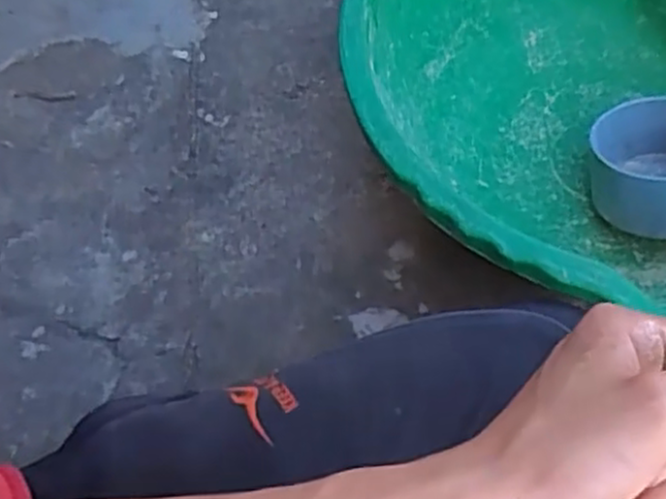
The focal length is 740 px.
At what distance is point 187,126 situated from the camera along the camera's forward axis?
30.54 inches

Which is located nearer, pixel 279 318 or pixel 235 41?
pixel 279 318

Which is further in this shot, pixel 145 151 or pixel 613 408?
pixel 145 151

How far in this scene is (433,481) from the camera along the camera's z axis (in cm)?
28.5

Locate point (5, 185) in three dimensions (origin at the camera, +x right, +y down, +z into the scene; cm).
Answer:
(-32.5, -6.6, 76.2)

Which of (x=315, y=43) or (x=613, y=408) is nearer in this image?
(x=613, y=408)

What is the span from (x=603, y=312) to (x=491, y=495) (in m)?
0.087

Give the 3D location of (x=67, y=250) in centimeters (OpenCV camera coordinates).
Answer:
(-25.1, -0.1, 72.8)

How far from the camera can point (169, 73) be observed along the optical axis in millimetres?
815

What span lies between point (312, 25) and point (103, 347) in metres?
0.411

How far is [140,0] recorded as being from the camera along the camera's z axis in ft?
2.942

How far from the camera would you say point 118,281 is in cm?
70.3

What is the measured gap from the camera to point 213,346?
65.9 cm

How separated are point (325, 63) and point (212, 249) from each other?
0.240m

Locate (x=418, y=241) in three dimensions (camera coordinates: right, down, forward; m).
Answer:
(0.079, -0.008, 0.678)

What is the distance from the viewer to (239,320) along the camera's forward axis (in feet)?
2.183

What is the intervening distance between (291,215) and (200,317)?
126mm

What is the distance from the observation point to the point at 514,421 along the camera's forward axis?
28.6cm

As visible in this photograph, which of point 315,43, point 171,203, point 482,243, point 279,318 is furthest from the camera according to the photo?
point 315,43

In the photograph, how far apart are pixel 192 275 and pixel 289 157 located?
0.152 m

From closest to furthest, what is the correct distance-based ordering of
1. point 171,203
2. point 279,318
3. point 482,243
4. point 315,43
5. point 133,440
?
point 133,440
point 482,243
point 279,318
point 171,203
point 315,43

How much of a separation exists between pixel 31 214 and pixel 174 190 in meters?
0.138

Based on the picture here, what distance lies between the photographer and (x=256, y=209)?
0.724 meters
